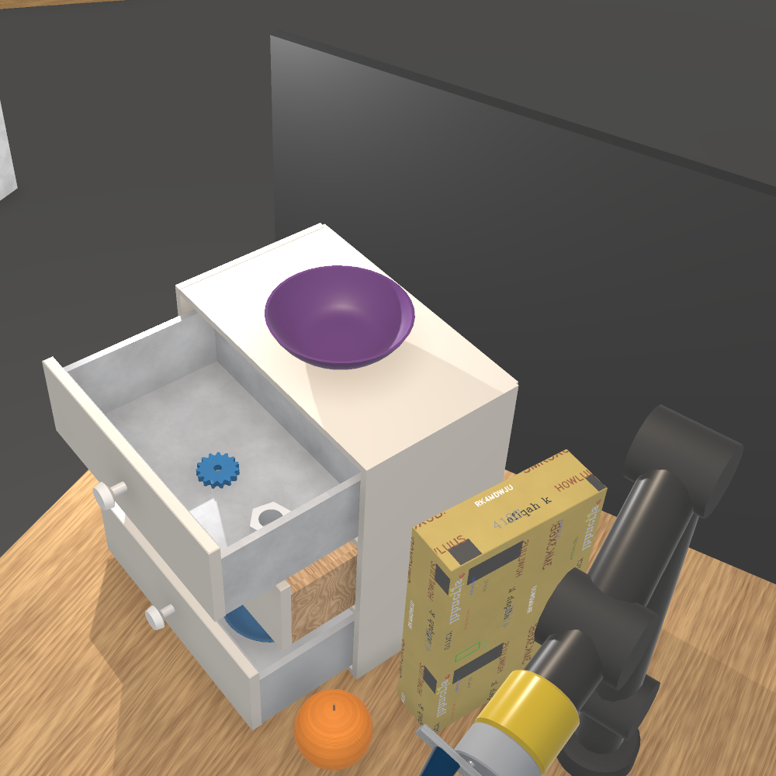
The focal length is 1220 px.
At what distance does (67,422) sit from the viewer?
125.2 centimetres

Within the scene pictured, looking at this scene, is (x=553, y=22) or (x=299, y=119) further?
(x=553, y=22)

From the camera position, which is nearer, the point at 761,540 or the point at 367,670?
the point at 367,670

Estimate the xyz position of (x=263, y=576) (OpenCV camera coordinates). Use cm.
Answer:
(-11.7, 17.6, 114.6)

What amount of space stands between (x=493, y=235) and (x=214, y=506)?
0.594 metres

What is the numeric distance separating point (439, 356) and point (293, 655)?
1.143ft

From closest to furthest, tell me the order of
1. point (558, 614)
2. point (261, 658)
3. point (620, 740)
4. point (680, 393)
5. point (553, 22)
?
1. point (558, 614)
2. point (620, 740)
3. point (261, 658)
4. point (680, 393)
5. point (553, 22)

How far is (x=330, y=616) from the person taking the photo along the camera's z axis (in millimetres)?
1275

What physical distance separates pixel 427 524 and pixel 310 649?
0.229 meters

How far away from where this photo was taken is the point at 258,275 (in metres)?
1.326

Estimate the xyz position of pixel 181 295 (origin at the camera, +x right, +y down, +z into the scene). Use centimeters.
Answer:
(-22.0, -9.9, 130.6)

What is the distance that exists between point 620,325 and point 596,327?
1.39 inches

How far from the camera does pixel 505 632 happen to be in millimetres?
1271

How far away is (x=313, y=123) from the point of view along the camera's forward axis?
1.657m

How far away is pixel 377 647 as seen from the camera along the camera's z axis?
4.449 feet

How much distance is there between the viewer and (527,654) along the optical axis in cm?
133.8

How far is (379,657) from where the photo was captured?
137.3 centimetres
